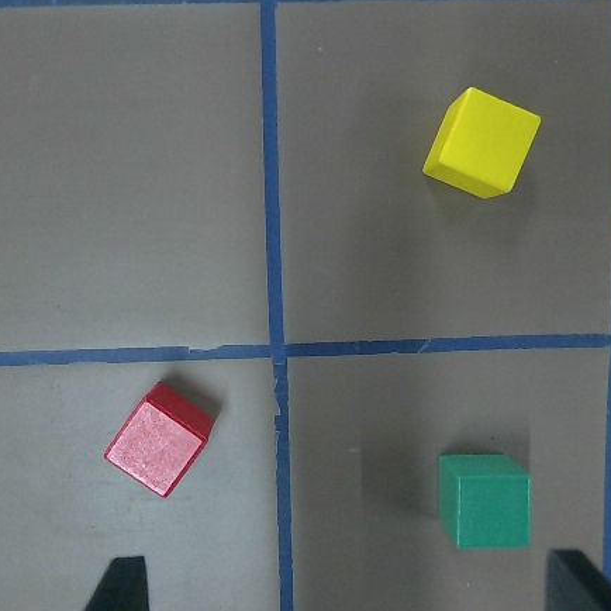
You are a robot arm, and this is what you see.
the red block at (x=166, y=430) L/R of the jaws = Left
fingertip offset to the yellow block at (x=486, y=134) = Right: 0.105 metres, up: 0.151 metres and forward: 0.257 metres
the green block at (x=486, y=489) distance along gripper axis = 0.255 metres
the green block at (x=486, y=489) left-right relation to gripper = Right
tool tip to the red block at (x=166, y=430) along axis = 0.247 metres
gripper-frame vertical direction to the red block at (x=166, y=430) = Down
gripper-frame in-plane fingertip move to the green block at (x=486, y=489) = Right: 0.112 metres and down: 0.072 metres
